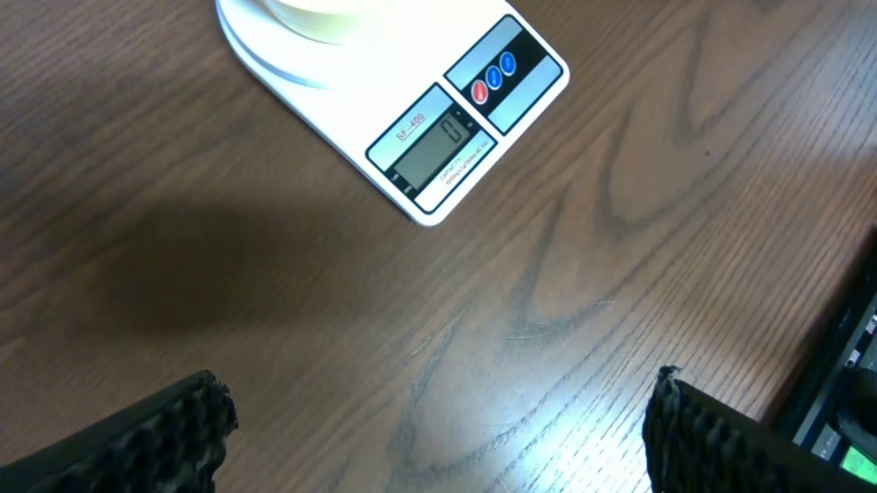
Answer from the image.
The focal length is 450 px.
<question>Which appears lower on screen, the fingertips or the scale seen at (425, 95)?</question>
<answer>the fingertips</answer>
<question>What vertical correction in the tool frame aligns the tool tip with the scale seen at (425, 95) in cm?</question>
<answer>3.5 cm up</answer>
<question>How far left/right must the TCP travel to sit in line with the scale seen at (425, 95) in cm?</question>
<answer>1.0 cm to the left</answer>
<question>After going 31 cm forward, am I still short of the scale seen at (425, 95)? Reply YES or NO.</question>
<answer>NO</answer>
